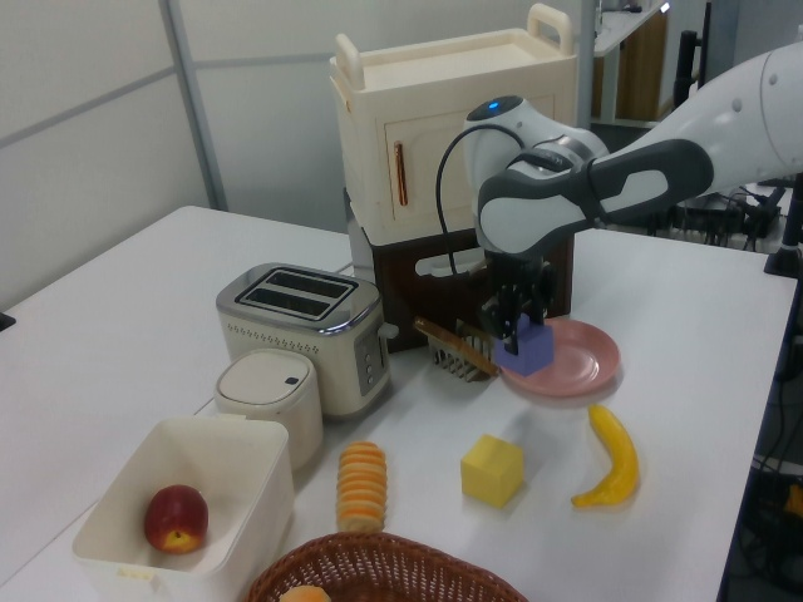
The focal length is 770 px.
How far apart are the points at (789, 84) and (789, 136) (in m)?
0.041
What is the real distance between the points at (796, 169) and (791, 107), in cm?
6.6
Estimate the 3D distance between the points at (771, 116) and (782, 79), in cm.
3.0
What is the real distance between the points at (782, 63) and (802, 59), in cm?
1.6
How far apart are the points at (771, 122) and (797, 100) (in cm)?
2.6
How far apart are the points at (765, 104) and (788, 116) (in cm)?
2.1
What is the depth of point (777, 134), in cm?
64.1
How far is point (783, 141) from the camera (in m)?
0.641
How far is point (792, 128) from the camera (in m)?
0.630
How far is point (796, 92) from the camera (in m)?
0.621
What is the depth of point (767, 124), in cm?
64.3
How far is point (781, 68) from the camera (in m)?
0.635
